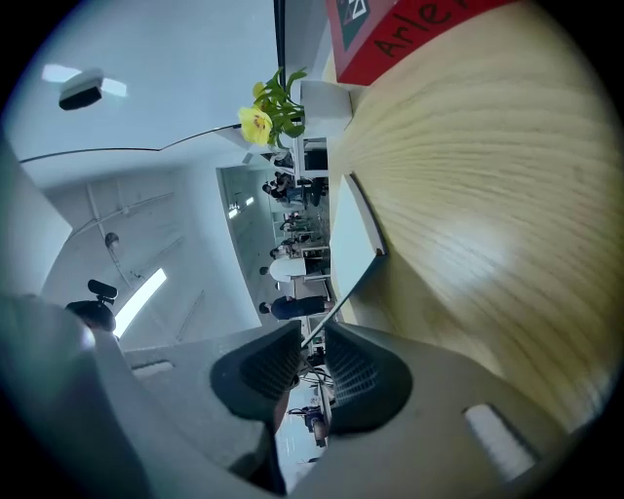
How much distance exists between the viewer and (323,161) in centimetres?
248.3

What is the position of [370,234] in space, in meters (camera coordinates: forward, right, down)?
(0.154, 0.065, -0.017)

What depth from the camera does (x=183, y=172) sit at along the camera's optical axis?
2.112 metres

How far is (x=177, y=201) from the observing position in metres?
2.320

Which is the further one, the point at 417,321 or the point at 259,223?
the point at 259,223

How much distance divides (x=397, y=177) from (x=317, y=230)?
4.987 m

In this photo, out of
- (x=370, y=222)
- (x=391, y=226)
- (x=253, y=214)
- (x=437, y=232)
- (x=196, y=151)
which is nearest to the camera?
(x=437, y=232)

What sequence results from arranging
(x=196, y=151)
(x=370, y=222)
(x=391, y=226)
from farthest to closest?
(x=196, y=151) > (x=370, y=222) > (x=391, y=226)

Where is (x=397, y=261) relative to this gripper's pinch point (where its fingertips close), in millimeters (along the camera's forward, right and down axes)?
(26, 92, -41)

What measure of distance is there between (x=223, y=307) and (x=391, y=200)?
15.628 ft

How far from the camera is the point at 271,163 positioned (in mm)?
2131

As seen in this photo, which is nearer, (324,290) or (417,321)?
(417,321)

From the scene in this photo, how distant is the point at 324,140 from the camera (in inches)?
70.94

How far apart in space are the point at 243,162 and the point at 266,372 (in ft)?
9.895

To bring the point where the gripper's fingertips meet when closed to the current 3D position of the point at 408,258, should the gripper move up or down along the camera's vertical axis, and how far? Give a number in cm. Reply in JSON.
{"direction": "up", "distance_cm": 4.5}

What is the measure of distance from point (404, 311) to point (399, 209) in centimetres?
9.7

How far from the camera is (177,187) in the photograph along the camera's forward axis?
2205mm

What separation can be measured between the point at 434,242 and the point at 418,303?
2.09 inches

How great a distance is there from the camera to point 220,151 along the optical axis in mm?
1810

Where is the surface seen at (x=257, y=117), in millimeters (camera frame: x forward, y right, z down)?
(143, -66, -166)

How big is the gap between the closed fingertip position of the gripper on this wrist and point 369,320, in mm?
153

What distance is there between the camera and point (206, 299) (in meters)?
3.541

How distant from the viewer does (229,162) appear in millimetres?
2206

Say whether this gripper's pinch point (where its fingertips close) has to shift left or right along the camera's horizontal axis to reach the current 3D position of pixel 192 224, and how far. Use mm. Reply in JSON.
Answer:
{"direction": "left", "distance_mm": 2468}

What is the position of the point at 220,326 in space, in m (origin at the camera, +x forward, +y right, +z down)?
(4.119, -2.959, 2.548)

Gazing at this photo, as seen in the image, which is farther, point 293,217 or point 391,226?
point 293,217

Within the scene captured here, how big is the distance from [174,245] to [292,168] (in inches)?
113.19
